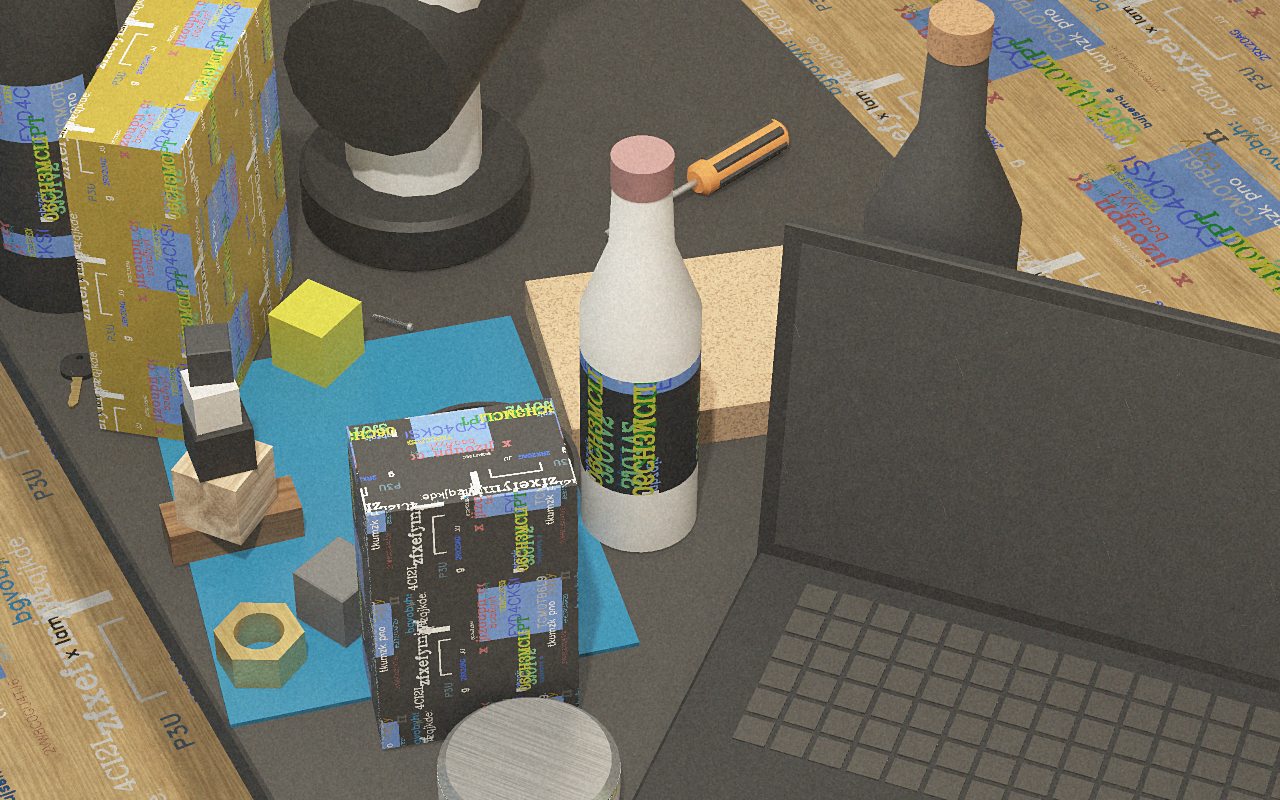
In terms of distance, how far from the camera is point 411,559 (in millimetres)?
1416

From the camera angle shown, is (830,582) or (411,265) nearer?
(830,582)

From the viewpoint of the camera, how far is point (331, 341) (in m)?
1.676

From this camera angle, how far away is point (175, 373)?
1.624 meters

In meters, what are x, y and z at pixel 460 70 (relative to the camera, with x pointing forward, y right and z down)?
(1.684, -0.096, -0.177)

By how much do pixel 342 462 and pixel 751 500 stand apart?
21.6cm

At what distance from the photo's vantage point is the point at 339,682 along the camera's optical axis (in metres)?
1.528

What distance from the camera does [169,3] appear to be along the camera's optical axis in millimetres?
1619

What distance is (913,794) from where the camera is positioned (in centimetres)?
146.5

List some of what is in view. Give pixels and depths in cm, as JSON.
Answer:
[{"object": "block", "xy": [220, 448], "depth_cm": 153.8}, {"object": "screwdriver", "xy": [734, 159], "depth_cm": 181.7}]

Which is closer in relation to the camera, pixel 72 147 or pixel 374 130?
pixel 72 147

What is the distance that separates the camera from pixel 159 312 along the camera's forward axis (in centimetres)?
159.8

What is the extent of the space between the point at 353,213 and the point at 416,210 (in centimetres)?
3.5

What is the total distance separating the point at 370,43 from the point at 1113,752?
548mm

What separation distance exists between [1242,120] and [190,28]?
1.558 m

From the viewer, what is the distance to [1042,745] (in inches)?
58.54

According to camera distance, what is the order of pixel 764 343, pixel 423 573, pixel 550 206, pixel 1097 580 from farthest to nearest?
pixel 550 206
pixel 764 343
pixel 1097 580
pixel 423 573

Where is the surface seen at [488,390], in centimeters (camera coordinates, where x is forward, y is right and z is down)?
(168.9, -8.2, -0.5)
